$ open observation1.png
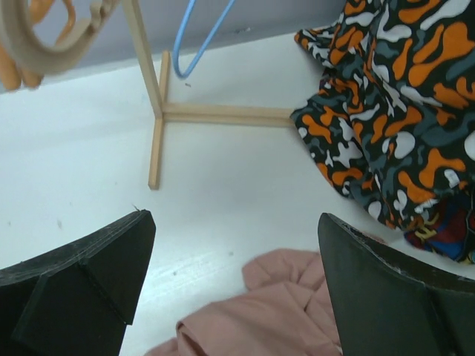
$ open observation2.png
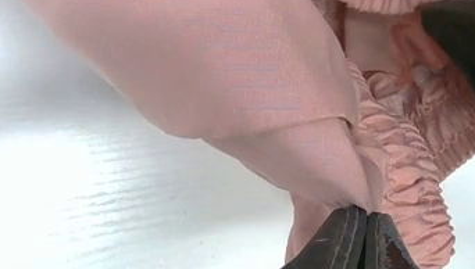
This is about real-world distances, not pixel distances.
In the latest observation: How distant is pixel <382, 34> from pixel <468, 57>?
I get 0.048 m.
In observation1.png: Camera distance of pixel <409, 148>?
It's roughly 0.363 m from the lens.
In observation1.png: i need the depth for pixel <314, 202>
About 0.547 m.
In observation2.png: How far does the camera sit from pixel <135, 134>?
Looks like 0.306 m.
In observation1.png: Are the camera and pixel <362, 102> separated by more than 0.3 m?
yes
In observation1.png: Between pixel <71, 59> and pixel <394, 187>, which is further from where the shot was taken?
Pixel <394, 187>.
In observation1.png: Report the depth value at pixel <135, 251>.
Around 0.126 m.
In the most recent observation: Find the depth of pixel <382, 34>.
About 0.239 m from the camera.
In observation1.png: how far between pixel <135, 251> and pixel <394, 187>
Close to 0.336 m.
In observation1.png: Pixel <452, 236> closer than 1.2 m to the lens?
yes
